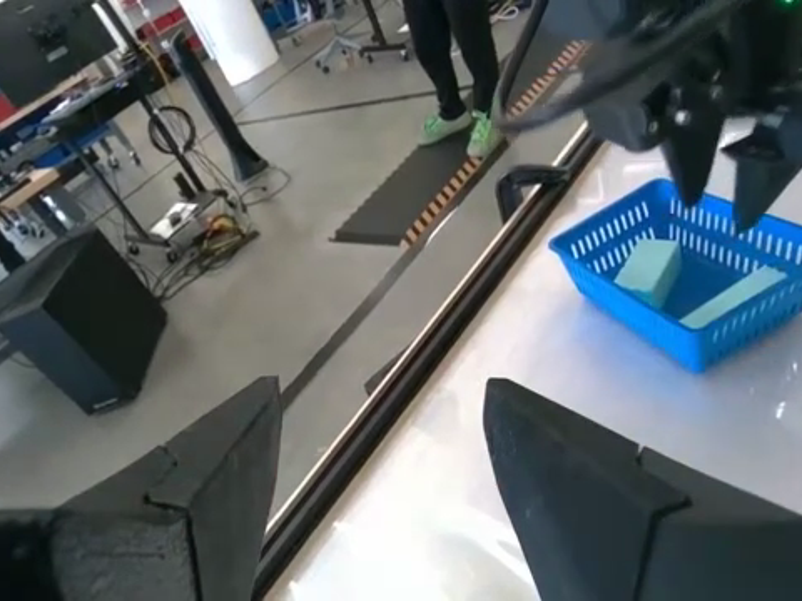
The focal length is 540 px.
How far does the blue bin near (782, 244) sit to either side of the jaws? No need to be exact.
From here, 29 cm right.

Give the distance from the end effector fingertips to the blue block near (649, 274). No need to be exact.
Close to 39 cm.

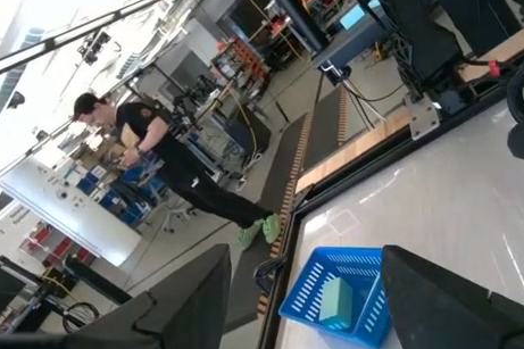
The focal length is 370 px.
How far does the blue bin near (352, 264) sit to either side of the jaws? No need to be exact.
From here, 10 cm right.

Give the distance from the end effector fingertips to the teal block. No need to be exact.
Close to 40 cm.

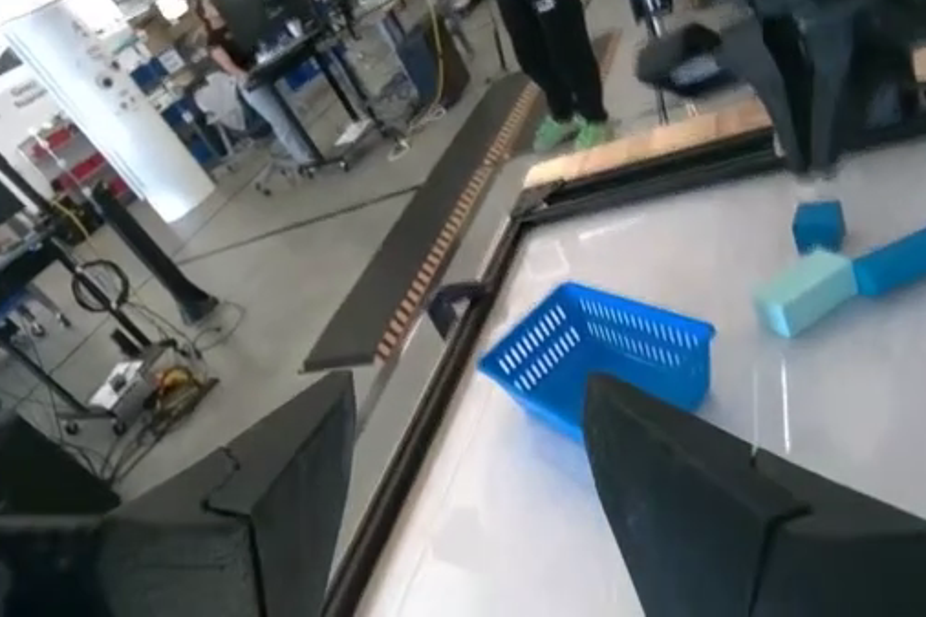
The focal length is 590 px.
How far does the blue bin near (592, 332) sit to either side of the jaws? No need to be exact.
From here, 14 cm right.

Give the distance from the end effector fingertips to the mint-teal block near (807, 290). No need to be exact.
Close to 41 cm.

